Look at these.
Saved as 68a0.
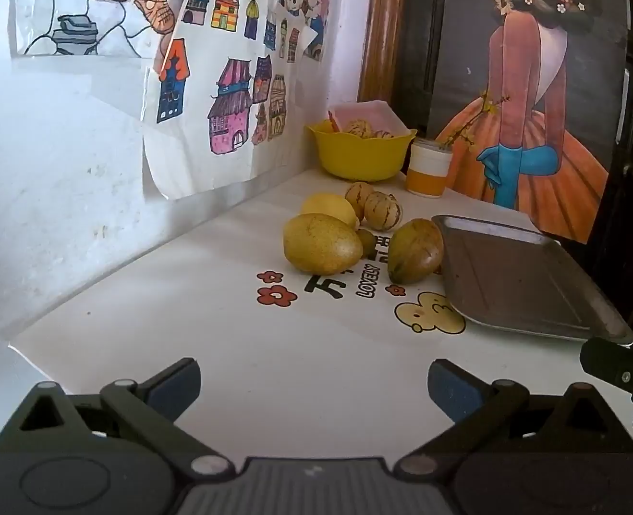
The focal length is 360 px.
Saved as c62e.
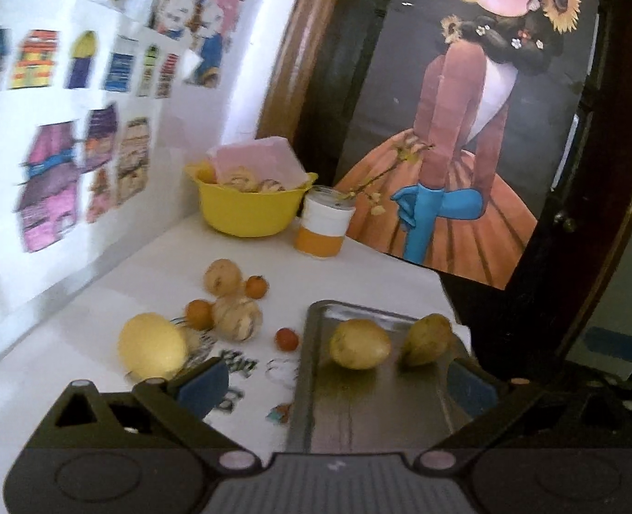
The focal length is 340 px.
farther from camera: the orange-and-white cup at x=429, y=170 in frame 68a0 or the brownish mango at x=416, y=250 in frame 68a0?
The orange-and-white cup
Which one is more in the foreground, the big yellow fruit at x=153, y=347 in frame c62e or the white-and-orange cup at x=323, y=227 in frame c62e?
The big yellow fruit
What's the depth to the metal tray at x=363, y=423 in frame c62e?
~27.0 centimetres
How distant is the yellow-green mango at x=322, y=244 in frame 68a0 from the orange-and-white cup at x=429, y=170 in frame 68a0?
~42.6 centimetres
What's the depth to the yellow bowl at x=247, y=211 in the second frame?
~50.2 centimetres
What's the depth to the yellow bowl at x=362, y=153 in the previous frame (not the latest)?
~61.1 centimetres
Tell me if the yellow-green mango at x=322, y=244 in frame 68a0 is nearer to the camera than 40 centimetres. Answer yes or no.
Yes
